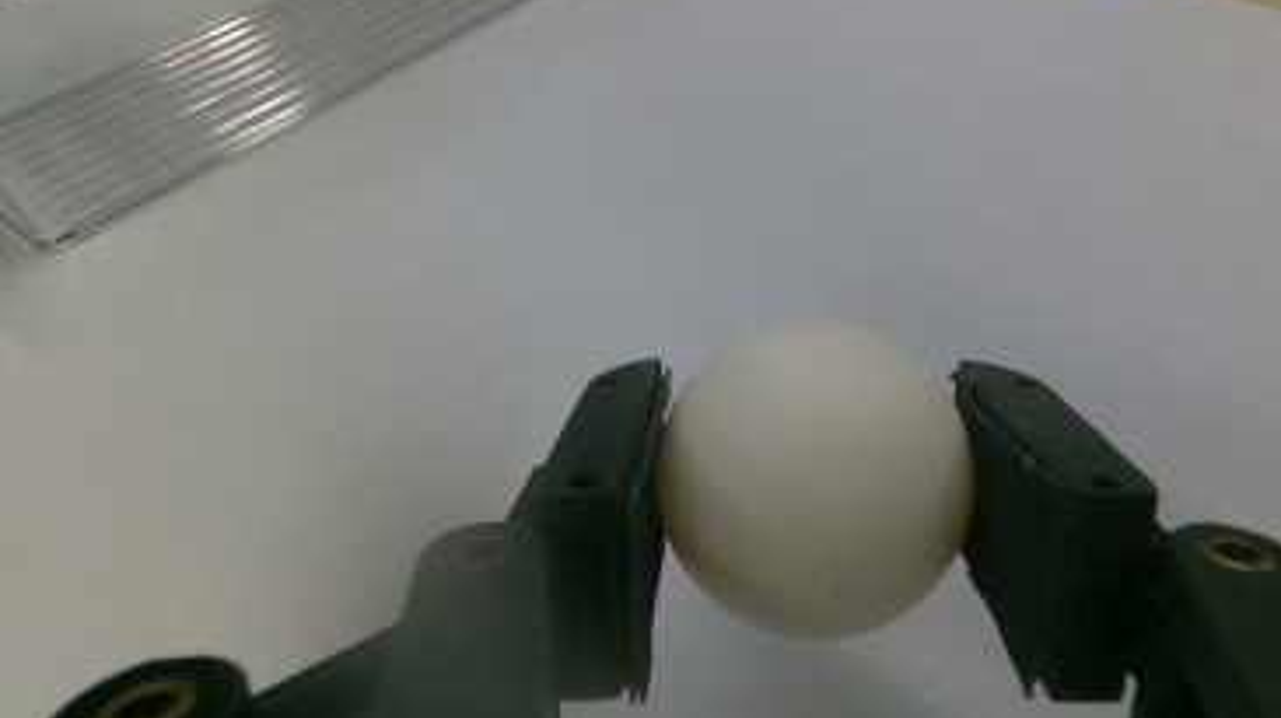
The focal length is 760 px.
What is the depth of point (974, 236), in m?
0.221
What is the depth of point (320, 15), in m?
0.325
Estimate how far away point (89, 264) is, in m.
0.238
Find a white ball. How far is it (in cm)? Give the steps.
Location: (817, 471)
Opposite edges: (815, 323), (815, 635)
Size in pixels = 635 − 323 = 312 px
Actual size ≈ 3.5 cm
Distance = focal length × actual size ÷ size in pixels = 760 × 3.5 ÷ 312 = 8.5 cm
